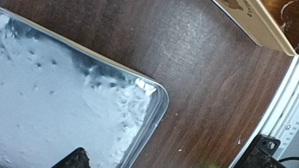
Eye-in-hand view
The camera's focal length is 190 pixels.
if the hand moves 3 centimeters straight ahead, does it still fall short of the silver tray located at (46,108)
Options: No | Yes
Yes
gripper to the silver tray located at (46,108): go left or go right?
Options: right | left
left
